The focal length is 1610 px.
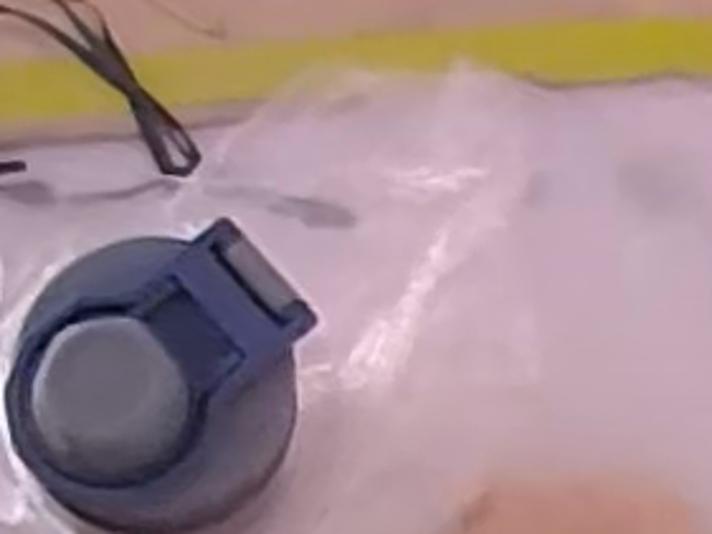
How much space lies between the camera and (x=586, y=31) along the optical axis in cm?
68.9

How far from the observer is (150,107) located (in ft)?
2.159

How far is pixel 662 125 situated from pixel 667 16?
5.0 cm

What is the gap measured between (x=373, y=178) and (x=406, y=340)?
9.3 cm

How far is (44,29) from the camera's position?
66.1 centimetres

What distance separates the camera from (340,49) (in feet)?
2.170

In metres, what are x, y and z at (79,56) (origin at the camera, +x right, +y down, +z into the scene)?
(-0.114, -0.087, 0.662)

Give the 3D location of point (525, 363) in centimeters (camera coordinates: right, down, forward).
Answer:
(5.2, 2.9, 49.3)

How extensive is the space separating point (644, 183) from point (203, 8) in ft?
0.649

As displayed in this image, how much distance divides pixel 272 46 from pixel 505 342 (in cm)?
22.6

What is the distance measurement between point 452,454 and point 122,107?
9.40 inches

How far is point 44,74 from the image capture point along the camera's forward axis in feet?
2.153

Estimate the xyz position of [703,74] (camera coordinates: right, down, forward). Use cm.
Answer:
(14.6, -8.1, 69.1)

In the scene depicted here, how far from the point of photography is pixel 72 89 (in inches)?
25.85

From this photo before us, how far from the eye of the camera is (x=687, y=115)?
0.684 m

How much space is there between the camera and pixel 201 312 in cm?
38.6

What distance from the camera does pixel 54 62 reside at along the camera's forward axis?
25.88 inches
